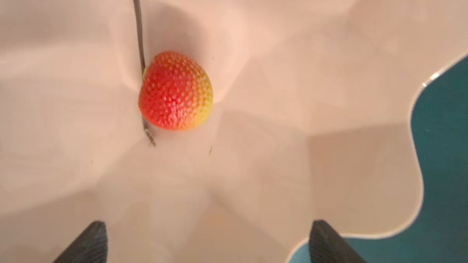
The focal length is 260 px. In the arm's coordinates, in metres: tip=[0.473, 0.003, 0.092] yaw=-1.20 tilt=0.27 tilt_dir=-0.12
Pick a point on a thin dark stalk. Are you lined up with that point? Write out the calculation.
Thin dark stalk: at (138, 27)
Spot straight below the gripper: (191, 156)
Error right in the image: about -0.028 m
Error up in the image: about 0.071 m
Image right, in the arm's axes = (cos(yaw), sin(yaw)) = (cos(-1.20), sin(-1.20)) = (0.362, -0.932)
Image up, in the arm's axes = (-sin(yaw), cos(yaw)) = (0.932, 0.362)
Move = error right * image right + error up * image up = -0.028 * (0.362, -0.932) + 0.071 * (0.932, 0.362) = (0.056, 0.052) m
Goal = tip + move = (0.473, 0.003) + (0.056, 0.052) = (0.529, 0.055) m
Distance to move = sqrt(0.056^2 + 0.052^2) = 0.076 m
Lined up (within 0.02 m)? 0.076 >= 0.02, so no
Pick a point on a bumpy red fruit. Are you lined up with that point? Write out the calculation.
Bumpy red fruit: at (175, 90)
Spot straight below the gripper: (191, 156)
Error right in the image: about -0.009 m
Error up in the image: about 0.041 m
Image right, in the arm's axes = (cos(yaw), sin(yaw)) = (cos(-1.20), sin(-1.20)) = (0.362, -0.932)
Image up, in the arm's axes = (-sin(yaw), cos(yaw)) = (0.932, 0.362)
Move = error right * image right + error up * image up = -0.009 * (0.362, -0.932) + 0.041 * (0.932, 0.362) = (0.035, 0.023) m
Goal = tip + move = (0.473, 0.003) + (0.035, 0.023) = (0.508, 0.026) m
Distance to move = sqrt(0.035^2 + 0.023^2) = 0.042 m
Lined up (within 0.02 m)? 0.042 >= 0.02, so no
